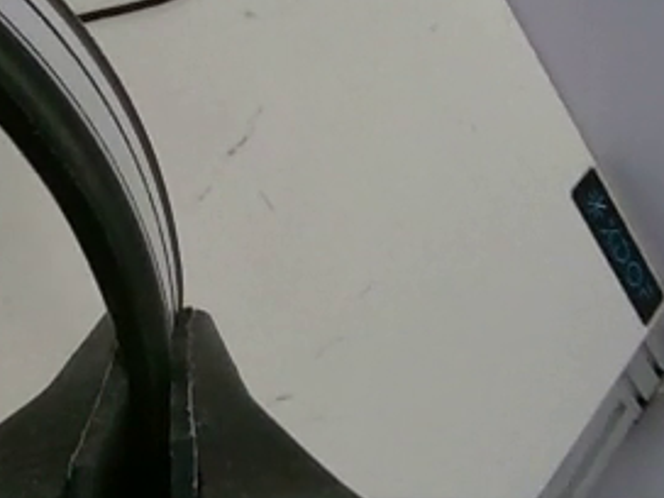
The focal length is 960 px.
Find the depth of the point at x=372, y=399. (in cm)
It's 51.3 cm away.

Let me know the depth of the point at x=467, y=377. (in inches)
Estimated at 22.0 in.

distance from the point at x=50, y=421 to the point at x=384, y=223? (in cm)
Roughly 44.1 cm.

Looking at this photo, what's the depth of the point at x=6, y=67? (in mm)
Looks like 100 mm.

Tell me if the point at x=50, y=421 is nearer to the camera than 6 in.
Yes.

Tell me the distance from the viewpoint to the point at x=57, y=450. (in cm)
8.7 cm, roughly.

